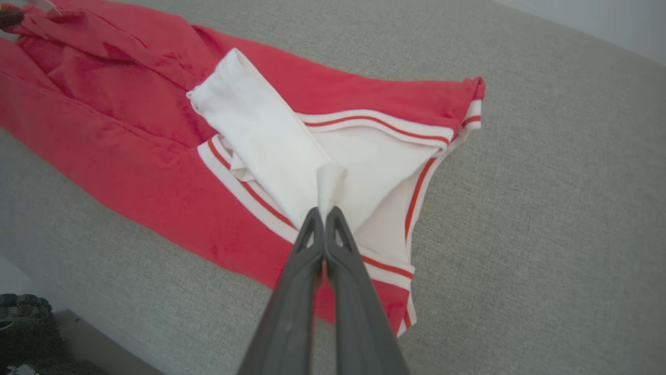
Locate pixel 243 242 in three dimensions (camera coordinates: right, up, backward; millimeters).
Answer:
(-58, -23, -163)

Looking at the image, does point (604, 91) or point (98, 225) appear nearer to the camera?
point (98, 225)

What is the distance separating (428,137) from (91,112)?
239 mm

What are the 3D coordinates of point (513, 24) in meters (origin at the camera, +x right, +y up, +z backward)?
(0.198, 0.201, -0.271)

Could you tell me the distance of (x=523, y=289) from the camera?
165 millimetres

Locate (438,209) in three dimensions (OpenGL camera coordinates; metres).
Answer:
(0.074, -0.002, -0.180)

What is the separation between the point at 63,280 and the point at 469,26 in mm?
423

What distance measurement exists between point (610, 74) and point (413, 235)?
0.290 metres

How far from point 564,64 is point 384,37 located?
187 mm

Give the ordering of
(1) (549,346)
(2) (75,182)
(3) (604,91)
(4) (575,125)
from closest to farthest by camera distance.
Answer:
(1) (549,346)
(2) (75,182)
(4) (575,125)
(3) (604,91)

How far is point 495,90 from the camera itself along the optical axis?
22.1 centimetres

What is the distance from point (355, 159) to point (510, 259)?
12.5 cm

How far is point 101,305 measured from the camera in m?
0.170

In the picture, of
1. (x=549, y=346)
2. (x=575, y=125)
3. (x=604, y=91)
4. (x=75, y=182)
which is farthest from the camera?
(x=604, y=91)

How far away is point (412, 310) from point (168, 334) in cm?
15.7

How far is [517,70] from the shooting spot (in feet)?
0.773

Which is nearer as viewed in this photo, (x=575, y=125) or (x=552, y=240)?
(x=552, y=240)

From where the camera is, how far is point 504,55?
24.3 centimetres

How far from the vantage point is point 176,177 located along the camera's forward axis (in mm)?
171

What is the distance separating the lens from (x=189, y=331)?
0.162 meters

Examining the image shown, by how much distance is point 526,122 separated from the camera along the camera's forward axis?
0.210 metres

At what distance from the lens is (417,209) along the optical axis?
0.172 metres

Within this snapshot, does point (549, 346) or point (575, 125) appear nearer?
point (549, 346)
